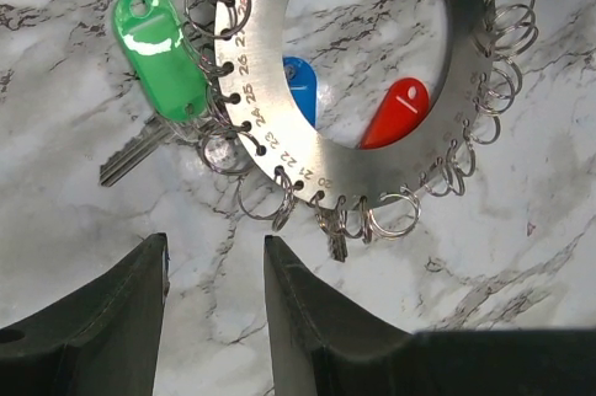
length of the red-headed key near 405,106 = 3 centimeters
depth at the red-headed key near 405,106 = 22 centimeters
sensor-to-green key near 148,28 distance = 17 centimeters
